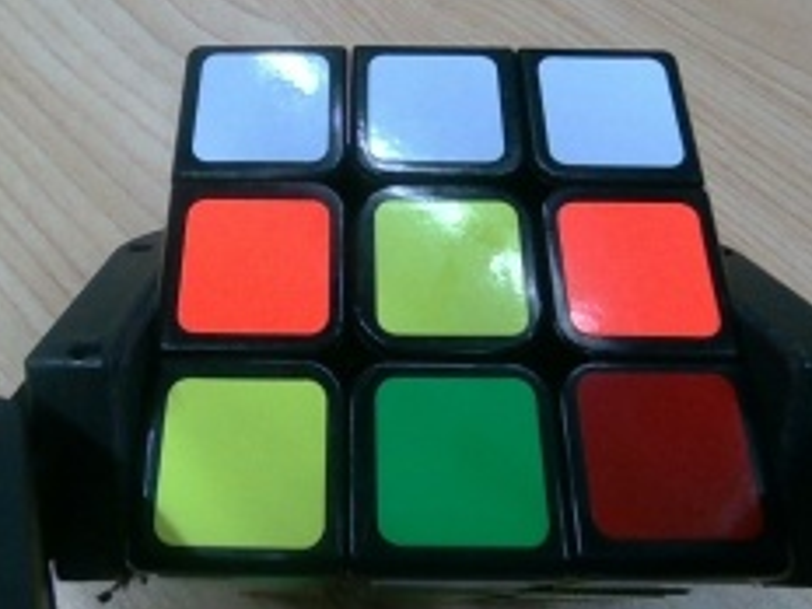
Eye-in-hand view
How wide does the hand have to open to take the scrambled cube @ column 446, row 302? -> 5.5 centimeters
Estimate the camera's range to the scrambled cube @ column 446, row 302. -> 7.3 centimeters
